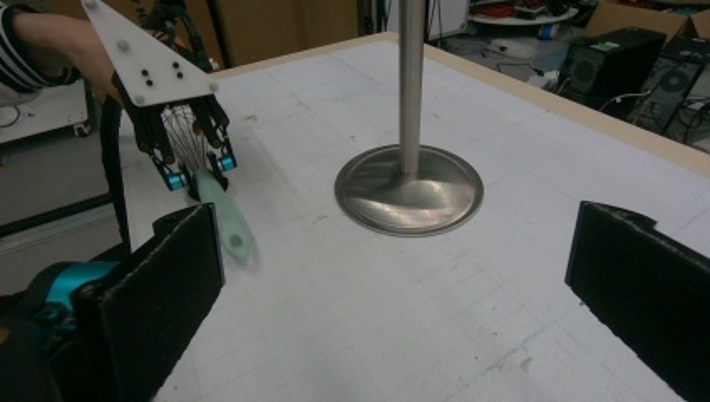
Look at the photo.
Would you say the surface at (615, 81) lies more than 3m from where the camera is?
No.
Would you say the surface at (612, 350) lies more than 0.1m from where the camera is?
Yes.
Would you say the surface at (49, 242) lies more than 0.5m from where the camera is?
Yes.
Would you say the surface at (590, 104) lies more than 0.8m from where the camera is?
Yes.
